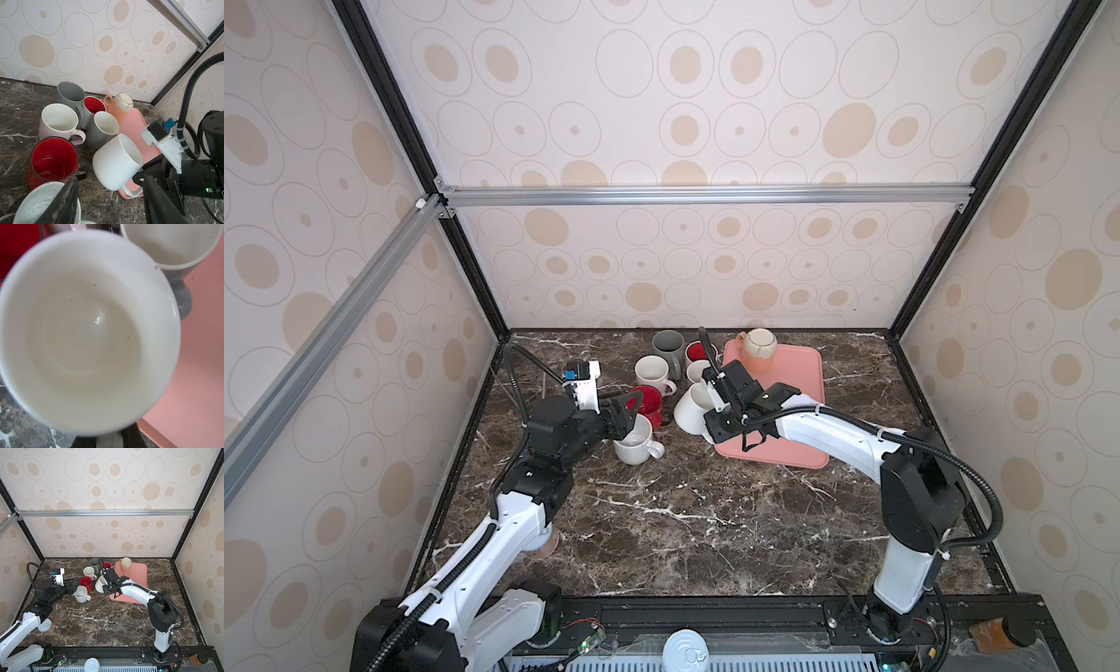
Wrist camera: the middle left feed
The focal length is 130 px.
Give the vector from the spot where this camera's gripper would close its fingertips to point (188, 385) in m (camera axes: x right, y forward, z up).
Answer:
(0.114, 0.091, -0.018)

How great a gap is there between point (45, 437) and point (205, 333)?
28.3cm

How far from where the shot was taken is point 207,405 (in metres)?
0.184

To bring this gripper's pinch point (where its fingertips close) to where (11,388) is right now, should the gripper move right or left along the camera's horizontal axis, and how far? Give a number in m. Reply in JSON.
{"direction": "left", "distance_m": 0.039}

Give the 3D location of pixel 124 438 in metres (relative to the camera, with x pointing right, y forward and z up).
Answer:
(0.006, 0.060, -0.046)

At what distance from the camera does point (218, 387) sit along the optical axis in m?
0.185

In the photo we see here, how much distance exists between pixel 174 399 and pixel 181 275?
0.159m

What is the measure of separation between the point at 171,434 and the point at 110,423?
0.590 ft

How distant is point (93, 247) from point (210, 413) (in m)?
0.241

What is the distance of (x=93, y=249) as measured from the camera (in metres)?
0.054

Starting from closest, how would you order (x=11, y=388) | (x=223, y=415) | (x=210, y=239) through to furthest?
(x=11, y=388) < (x=210, y=239) < (x=223, y=415)

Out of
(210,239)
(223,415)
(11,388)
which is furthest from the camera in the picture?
(223,415)

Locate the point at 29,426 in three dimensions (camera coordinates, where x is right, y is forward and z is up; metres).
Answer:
(-0.127, 0.190, -0.130)

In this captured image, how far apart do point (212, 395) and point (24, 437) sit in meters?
0.287

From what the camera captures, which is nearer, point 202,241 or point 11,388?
point 11,388

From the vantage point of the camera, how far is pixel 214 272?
0.644 feet

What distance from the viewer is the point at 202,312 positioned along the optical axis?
19.2cm

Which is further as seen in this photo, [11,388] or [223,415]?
[223,415]

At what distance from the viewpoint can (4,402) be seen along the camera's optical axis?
0.194 m

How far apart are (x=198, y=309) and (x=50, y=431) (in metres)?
0.284

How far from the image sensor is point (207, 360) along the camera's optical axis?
188 millimetres

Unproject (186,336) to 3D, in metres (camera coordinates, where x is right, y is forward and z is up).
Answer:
(0.112, 0.191, -0.001)

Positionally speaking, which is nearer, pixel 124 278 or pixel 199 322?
pixel 124 278

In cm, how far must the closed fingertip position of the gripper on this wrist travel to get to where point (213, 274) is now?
23.4

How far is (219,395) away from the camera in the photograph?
184mm

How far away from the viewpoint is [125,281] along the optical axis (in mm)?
64

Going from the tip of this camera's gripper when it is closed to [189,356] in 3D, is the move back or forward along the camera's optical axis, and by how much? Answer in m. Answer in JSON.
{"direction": "forward", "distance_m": 0.094}
